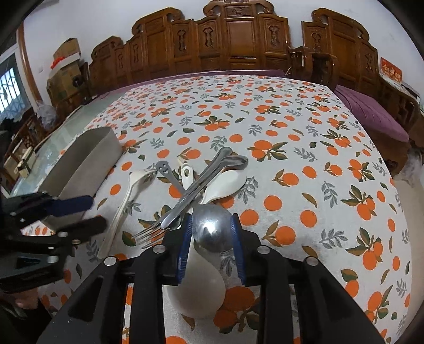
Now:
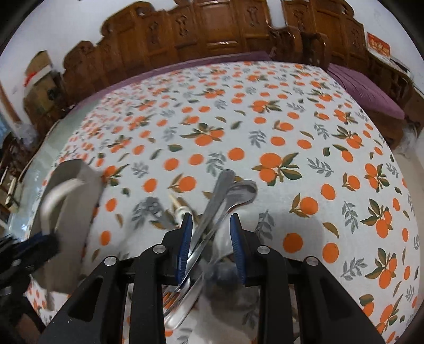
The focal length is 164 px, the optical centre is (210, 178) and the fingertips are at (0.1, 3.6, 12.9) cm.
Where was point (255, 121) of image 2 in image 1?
[256, 118]
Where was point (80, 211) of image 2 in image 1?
[99, 166]
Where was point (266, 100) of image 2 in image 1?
[269, 105]
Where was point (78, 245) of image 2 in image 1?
[88, 195]
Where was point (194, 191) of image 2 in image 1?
[198, 159]
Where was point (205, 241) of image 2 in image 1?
[198, 189]
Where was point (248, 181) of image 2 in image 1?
[242, 156]
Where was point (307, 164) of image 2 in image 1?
[293, 151]
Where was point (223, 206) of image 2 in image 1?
[218, 169]
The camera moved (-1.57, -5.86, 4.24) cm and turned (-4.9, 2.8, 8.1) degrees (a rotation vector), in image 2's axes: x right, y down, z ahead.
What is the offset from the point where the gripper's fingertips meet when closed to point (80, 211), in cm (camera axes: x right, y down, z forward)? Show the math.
Match in image 1: (99, 166)
Lens distortion: too large to triangulate
Estimated depth ≈ 17.0 cm
Right of the camera ≈ -18.1 cm
Down from the camera ≈ 4.6 cm
Offset = (right, down, depth) − fingertips = (-18.1, 4.6, 17.0) − (0.1, 3.6, 12.9) = (-18.2, 1.0, 4.1) cm
Is that point where the fingertips would close? no
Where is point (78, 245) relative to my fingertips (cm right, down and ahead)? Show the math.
Match in image 1: (88, 195)
Lens distortion: too large to triangulate
Estimated depth ≈ 15.5 cm
Right of the camera ≈ -18.3 cm
Down from the camera ≈ 9.2 cm
Offset = (right, down, depth) − fingertips = (-18.3, 9.2, 15.5) − (0.1, 3.6, 12.9) = (-18.4, 5.6, 2.6) cm
Is that point where the fingertips would close? no
